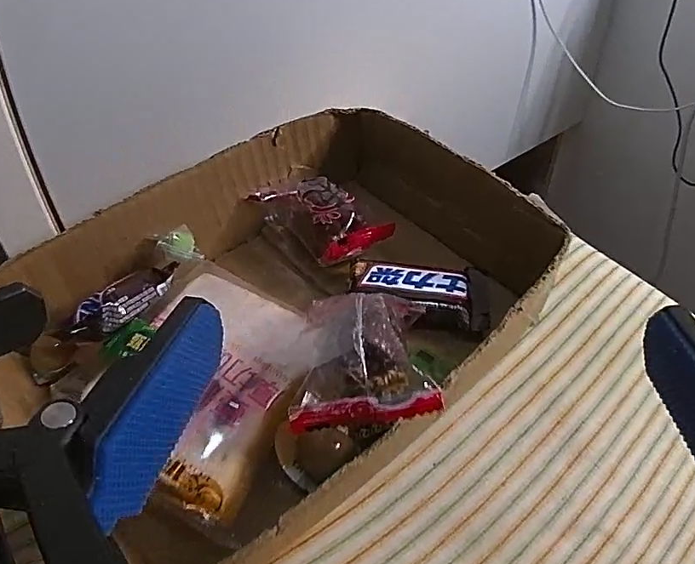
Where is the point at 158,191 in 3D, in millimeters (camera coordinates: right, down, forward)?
(-102, -44, 267)

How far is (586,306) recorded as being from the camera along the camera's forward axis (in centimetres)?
28.7

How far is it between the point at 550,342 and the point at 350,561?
15.8cm

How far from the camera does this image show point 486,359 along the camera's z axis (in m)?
0.226

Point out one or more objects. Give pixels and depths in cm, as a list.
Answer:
- striped mat [554,514]: 21.3 cm
- blue-and-white bar [416,280]: 26.9 cm
- pink bread pack [235,376]: 21.7 cm

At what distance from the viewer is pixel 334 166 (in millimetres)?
339

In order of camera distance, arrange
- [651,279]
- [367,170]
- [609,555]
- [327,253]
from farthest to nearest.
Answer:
[651,279]
[367,170]
[327,253]
[609,555]

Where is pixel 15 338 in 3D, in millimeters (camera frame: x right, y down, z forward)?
(-92, 21, 126)

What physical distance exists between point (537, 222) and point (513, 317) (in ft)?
0.228

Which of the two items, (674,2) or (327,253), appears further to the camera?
(674,2)

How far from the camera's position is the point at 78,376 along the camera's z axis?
0.226 metres

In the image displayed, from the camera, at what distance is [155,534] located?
204 mm

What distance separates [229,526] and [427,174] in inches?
8.79

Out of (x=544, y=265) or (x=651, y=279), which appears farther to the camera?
(x=651, y=279)

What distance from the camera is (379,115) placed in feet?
1.009

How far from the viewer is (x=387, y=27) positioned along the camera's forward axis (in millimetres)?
357

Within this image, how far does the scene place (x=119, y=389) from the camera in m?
0.086

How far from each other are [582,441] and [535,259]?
0.100 meters
